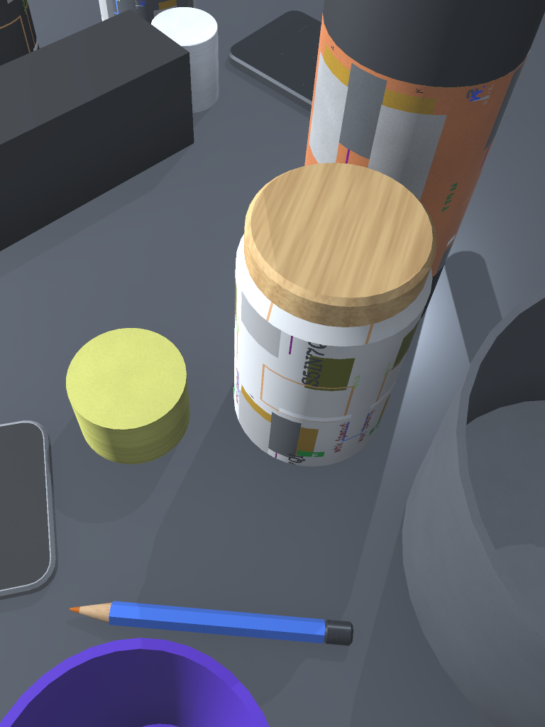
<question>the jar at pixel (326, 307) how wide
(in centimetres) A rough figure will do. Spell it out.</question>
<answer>seven centimetres</answer>
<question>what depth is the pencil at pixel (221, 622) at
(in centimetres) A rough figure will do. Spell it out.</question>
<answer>twenty-seven centimetres</answer>
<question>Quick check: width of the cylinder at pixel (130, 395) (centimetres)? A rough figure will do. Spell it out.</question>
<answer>five centimetres</answer>
